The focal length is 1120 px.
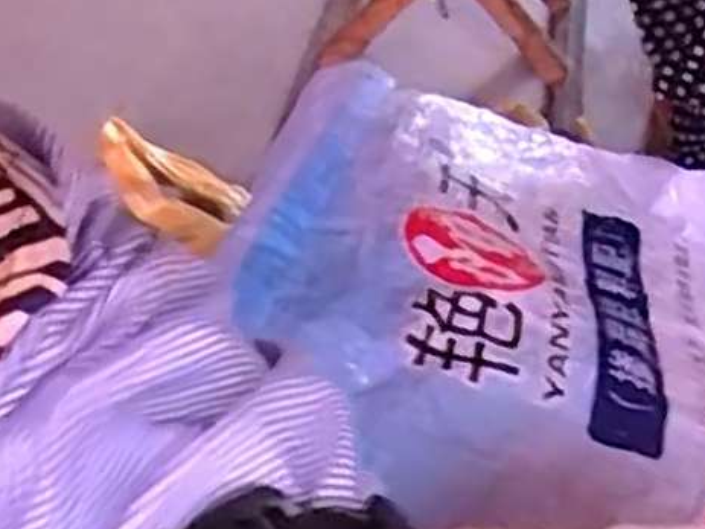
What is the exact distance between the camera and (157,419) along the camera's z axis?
0.274m

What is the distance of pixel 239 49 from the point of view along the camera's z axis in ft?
4.379

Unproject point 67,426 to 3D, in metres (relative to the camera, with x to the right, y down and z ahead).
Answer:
(-0.063, 0.038, 0.276)

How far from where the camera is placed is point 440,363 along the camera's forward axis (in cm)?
61.1

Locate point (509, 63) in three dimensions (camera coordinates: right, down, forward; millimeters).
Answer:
(150, -190, 1074)

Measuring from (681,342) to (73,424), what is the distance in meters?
0.515

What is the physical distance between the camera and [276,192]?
66.8 centimetres

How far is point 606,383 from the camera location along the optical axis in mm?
630

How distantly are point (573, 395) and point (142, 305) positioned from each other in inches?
14.68

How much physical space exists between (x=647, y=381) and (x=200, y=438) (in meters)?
0.422

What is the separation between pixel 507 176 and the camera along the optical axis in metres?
0.835

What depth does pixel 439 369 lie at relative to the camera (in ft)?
1.998

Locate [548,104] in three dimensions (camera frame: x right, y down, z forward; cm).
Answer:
(18.9, -15.4, 107.9)

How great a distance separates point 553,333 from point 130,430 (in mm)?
407

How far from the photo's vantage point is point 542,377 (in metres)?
0.617

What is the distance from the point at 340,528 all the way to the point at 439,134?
59.7 cm

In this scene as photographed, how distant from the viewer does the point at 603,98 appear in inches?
45.47
